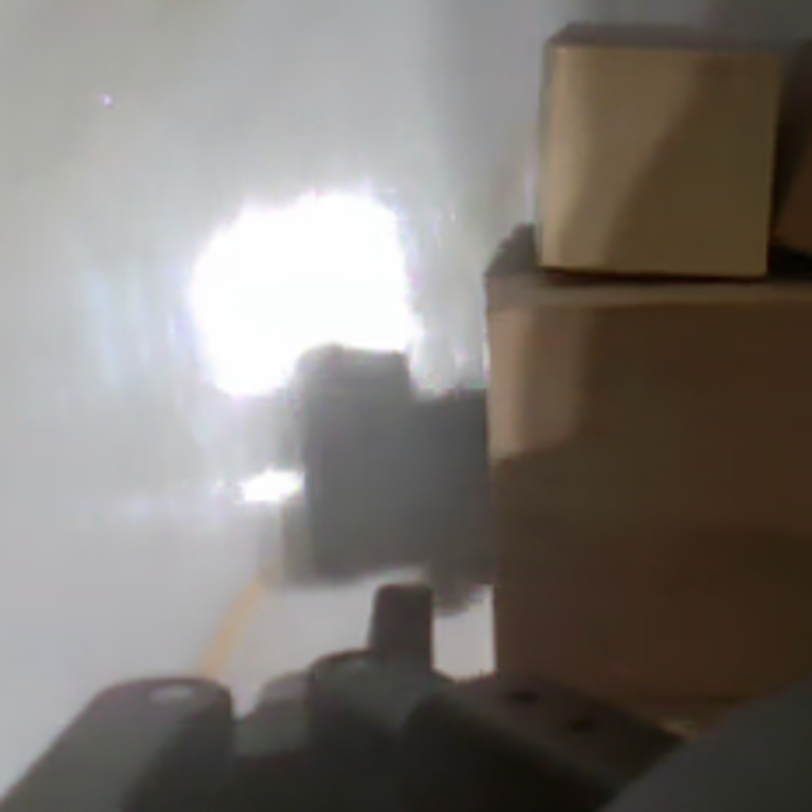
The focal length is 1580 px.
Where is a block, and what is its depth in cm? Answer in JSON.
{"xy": [659, 99], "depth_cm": 20.8}
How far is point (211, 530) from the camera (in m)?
0.242
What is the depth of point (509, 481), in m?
0.190
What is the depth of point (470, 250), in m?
0.239
